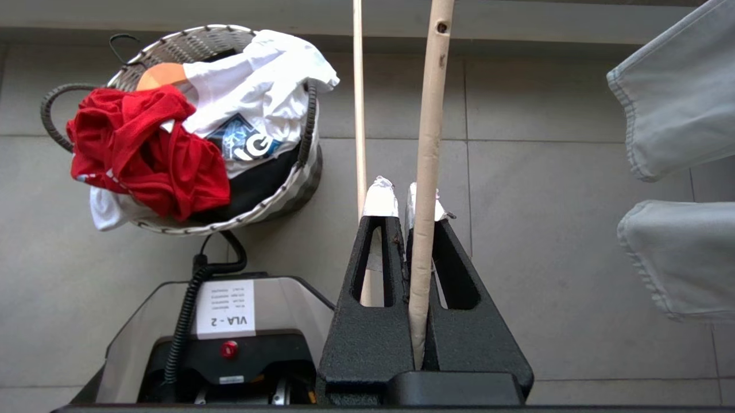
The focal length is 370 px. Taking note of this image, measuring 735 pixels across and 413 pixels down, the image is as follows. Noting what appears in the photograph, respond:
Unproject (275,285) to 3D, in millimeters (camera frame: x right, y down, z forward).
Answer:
(-168, 136, 653)

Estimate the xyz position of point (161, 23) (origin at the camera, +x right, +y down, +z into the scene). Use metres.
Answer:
(-0.484, -0.424, 0.852)

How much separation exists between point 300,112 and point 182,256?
535 millimetres

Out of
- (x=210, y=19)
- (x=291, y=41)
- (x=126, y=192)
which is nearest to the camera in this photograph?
(x=126, y=192)

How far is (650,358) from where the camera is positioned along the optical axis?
904 mm

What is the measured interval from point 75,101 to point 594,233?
4.414 feet

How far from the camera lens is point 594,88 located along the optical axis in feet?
3.219

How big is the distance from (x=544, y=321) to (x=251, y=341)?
67.7 cm

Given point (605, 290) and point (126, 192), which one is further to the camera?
point (605, 290)

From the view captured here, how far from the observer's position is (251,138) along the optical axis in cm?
61.0

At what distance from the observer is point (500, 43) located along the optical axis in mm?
923

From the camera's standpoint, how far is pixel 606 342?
0.904 metres

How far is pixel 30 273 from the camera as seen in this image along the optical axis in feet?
2.896

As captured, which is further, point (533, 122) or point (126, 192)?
point (533, 122)

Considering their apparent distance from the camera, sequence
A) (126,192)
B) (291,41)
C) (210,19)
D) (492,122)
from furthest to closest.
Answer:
(492,122) → (210,19) → (291,41) → (126,192)

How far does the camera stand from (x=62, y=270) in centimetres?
88.5

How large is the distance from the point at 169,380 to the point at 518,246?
0.787 m

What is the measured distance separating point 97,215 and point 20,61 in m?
0.693

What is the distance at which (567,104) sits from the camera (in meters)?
0.976

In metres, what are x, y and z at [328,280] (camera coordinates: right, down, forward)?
(-0.104, 0.176, 0.905)

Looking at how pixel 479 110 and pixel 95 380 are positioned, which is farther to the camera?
pixel 479 110

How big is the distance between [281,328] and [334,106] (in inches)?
22.26

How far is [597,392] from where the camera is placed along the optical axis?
2.920 ft
